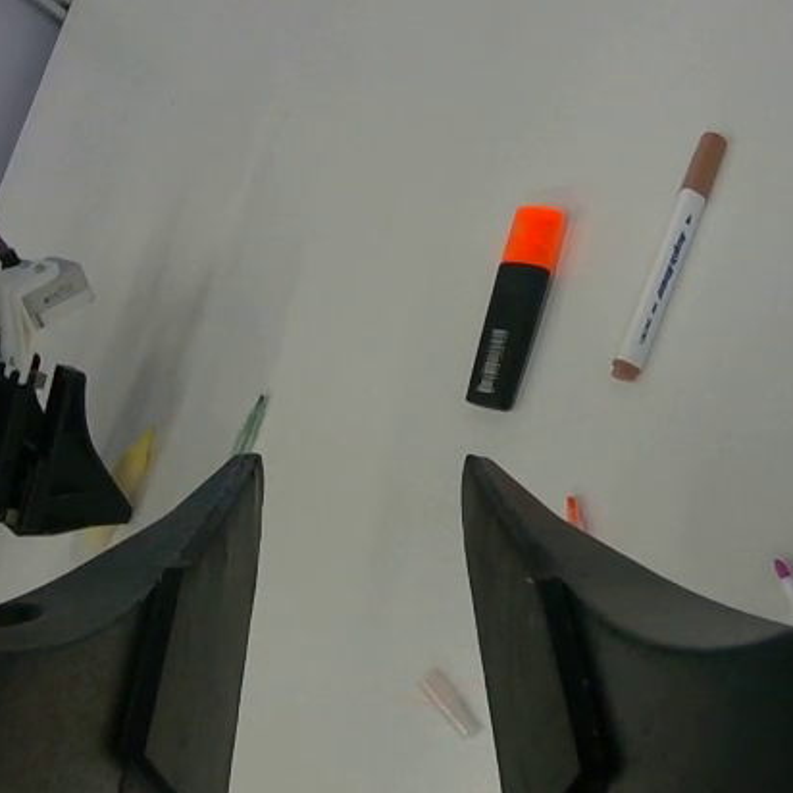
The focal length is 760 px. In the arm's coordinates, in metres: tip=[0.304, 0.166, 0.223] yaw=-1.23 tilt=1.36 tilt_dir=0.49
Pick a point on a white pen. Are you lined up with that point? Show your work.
White pen: at (705, 164)
Going straight down, the gripper lands at: (658, 601)
Offset right in the image ~ 0.058 m
Offset up in the image ~ 0.187 m
Image right, in the arm's axes = (cos(yaw), sin(yaw)) = (cos(-1.23), sin(-1.23)) = (0.334, -0.942)
Image up, in the arm's axes = (-sin(yaw), cos(yaw)) = (0.942, 0.334)
Move = offset right * image right + offset up * image up = 0.058 * (0.334, -0.942) + 0.187 * (0.942, 0.334) = (0.196, 0.008) m
Goal = tip + move = (0.304, 0.166) + (0.196, 0.008) = (0.500, 0.174) m
Distance to move = sqrt(0.196**2 + 0.008**2) = 0.196 m
Lined up (within 0.02 m)? 0.196 >= 0.02, so no
